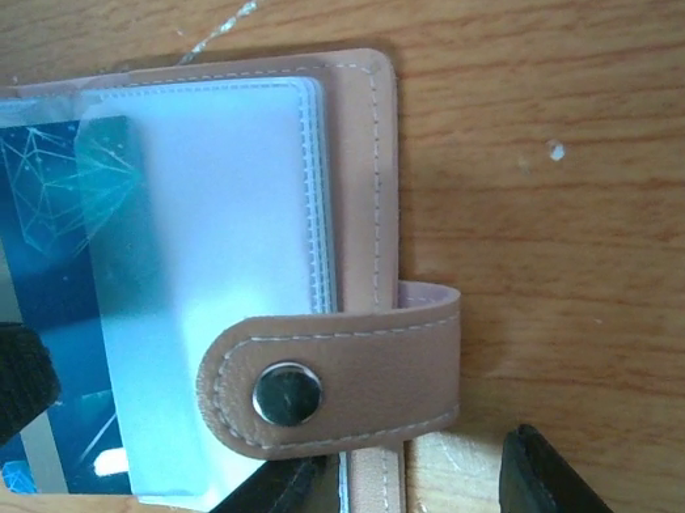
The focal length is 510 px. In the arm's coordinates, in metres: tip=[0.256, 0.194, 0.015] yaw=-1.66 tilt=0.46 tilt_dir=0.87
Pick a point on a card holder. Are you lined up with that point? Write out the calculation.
Card holder: at (383, 357)
Where the gripper would land: (440, 426)
Error right in the image ≈ 0.000 m
Error up in the image ≈ 0.023 m
Image right, in the arm's axes = (cos(yaw), sin(yaw)) = (cos(-1.66), sin(-1.66)) = (-0.089, -0.996)
Image up, in the arm's axes = (-sin(yaw), cos(yaw)) = (0.996, -0.089)
Move = error right * image right + error up * image up = 0.000 * (-0.089, -0.996) + 0.023 * (0.996, -0.089) = (0.023, -0.002) m
Goal = tip + move = (0.256, 0.194) + (0.023, -0.002) = (0.279, 0.192) m
Distance to move = sqrt(0.023^2 + (-0.002)^2) = 0.023 m
Lined up (within 0.02 m)? 0.023 >= 0.02, so no
